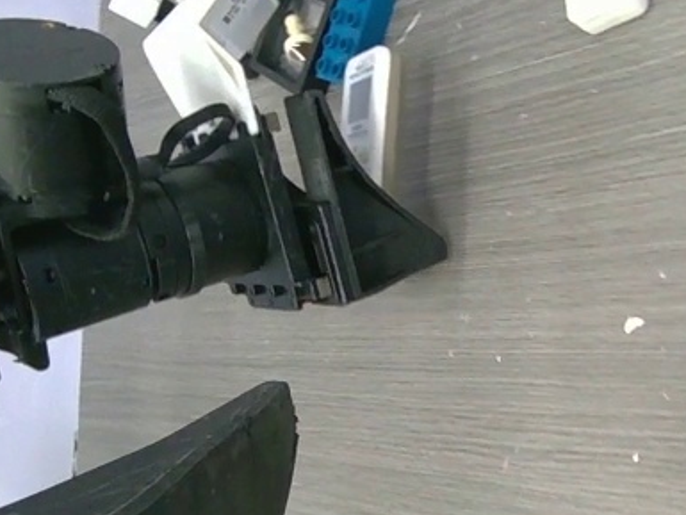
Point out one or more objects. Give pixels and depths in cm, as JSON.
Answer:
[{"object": "remote", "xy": [367, 98], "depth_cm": 48.1}]

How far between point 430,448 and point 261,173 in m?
0.182

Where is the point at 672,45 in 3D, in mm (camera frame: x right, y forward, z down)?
(154, 348, -101)

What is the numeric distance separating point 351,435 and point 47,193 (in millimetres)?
253

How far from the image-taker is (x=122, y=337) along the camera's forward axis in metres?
0.732

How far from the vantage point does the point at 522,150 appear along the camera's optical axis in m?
0.409

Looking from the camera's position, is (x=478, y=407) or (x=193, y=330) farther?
(x=193, y=330)

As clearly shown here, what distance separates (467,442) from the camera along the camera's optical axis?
0.417 metres

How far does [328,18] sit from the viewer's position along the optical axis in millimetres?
521

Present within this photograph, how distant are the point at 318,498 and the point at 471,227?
0.209m

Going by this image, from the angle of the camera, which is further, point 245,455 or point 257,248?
point 257,248

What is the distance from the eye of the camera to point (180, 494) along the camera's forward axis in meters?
0.104

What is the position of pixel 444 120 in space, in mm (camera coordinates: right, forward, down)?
(60, 457, -80)

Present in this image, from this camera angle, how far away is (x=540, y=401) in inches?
15.05

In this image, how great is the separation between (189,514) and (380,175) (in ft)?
1.243

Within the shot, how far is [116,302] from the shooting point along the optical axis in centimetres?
34.6

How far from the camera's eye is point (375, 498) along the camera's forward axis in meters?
0.467

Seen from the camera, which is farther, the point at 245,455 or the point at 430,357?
the point at 430,357
